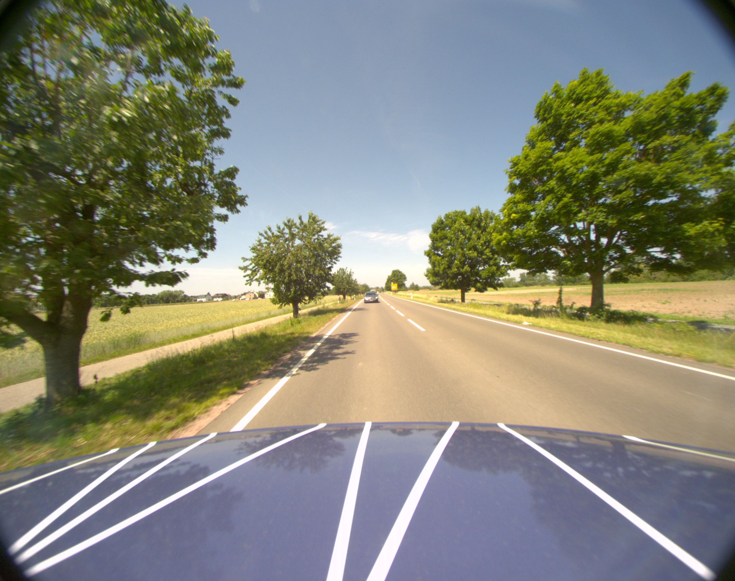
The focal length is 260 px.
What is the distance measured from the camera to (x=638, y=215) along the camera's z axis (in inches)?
312

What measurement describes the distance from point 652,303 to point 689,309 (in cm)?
595

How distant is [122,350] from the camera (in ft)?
41.2

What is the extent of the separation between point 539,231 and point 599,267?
3316 mm

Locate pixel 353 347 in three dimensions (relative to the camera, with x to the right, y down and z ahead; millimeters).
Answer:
(-462, 1613, 7775)

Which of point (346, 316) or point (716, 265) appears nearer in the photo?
point (716, 265)

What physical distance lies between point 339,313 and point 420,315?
22.4ft

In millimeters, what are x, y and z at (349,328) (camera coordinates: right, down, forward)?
(-890, 1583, 11551)

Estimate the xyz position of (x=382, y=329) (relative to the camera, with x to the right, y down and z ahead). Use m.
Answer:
(0.58, 1.54, 11.08)

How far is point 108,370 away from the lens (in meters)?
9.76

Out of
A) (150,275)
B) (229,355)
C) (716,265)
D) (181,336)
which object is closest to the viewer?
(150,275)

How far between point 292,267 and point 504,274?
60.1 feet

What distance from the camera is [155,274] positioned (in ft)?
15.7

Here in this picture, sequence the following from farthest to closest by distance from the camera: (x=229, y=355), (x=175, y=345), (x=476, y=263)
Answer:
1. (x=476, y=263)
2. (x=175, y=345)
3. (x=229, y=355)

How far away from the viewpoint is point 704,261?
351 inches

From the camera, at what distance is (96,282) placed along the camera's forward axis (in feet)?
14.1

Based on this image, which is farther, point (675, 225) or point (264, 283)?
point (264, 283)

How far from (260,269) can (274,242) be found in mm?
2794

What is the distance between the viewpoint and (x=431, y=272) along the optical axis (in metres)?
26.7

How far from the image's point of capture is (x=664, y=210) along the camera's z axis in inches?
296

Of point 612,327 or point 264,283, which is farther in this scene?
point 264,283

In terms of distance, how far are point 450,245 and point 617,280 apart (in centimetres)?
1470

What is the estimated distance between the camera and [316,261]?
19.5 m
